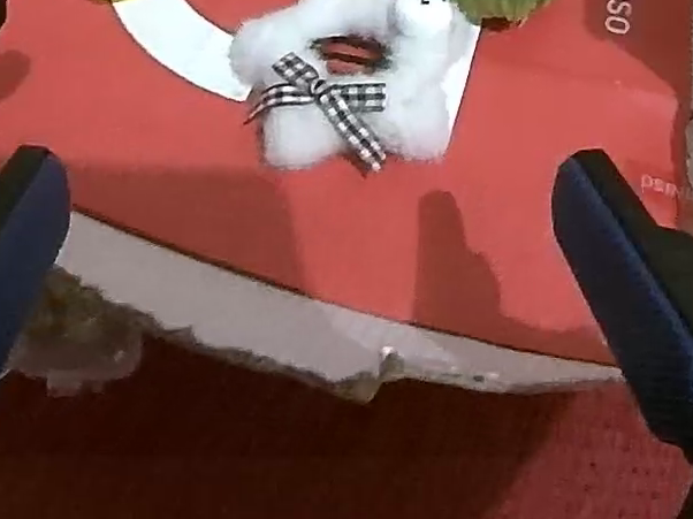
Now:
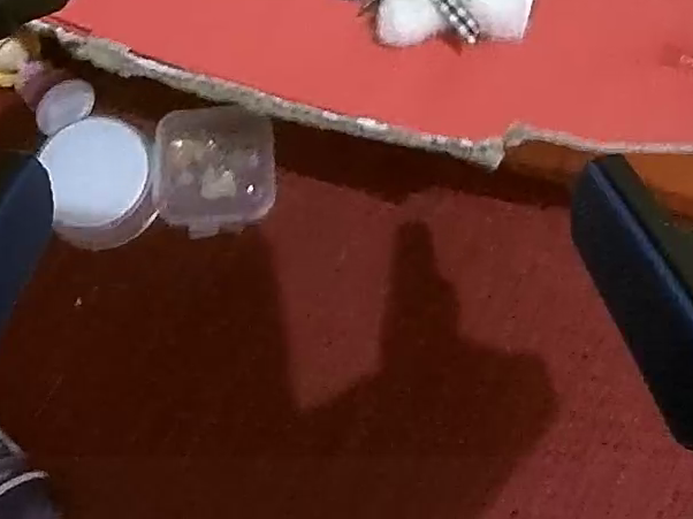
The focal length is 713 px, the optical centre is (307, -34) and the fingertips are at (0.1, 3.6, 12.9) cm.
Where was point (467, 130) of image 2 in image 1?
[363, 294]
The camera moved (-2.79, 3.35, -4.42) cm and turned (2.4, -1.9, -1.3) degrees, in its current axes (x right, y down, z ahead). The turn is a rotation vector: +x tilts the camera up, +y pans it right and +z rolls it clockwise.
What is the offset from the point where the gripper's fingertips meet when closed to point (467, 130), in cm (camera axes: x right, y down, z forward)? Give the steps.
Same point in image 1: (363, 294)
Lens distortion: significant, but it mostly cancels in the depth
Without the rotation = (363, 294) rotated by (-2.4, 1.9, 1.3) degrees = (380, 333)
Disparity in y = 333 - 130 = 203 px
Pixels from centre = 333 - (-34) = 367 px
Depth = (focal length * move down - pixels from centre * move ahead) / disparity = (713 * 3.35 - 367 * (-4.42)) / 203 = (2388.55 - (-1622.14)) / 203 = 4010.69 / 203 = 19.8 cm
Right of the camera ~ 4.6 cm
Down from the camera ~ 4.7 cm
From the fingertips = (right, down, depth) - fingertips = (4.6, 4.7, 19.8) - (0.1, 3.6, 12.9) = (4.5, 1.1, 6.9) cm
Is that point where the fingertips would close? no
